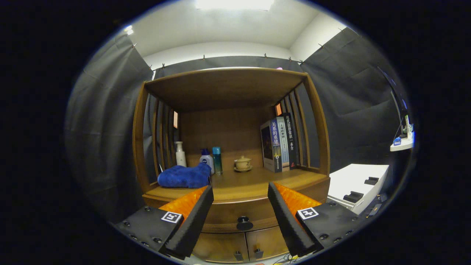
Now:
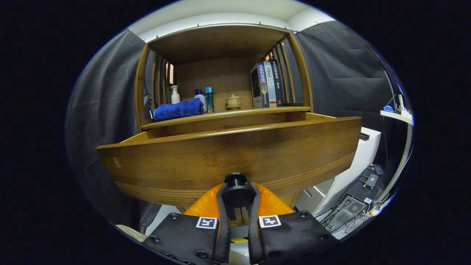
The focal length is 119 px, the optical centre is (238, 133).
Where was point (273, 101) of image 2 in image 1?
[286, 164]
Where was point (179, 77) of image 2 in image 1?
[183, 128]
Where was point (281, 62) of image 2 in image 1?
[295, 115]
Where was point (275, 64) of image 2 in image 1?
[289, 119]
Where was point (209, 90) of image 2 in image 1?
[217, 152]
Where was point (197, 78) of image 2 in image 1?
[203, 131]
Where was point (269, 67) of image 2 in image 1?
[282, 125]
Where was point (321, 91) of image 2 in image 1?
[330, 131]
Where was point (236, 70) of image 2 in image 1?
[245, 123]
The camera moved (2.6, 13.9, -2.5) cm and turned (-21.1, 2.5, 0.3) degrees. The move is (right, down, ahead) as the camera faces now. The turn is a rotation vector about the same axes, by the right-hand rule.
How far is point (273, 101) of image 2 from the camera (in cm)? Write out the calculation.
In image 1: (286, 164)
Lens distortion: too large to triangulate
Depth: about 49.9 cm
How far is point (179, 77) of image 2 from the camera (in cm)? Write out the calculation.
In image 1: (183, 128)
Lens distortion: too large to triangulate
Depth: about 57.6 cm
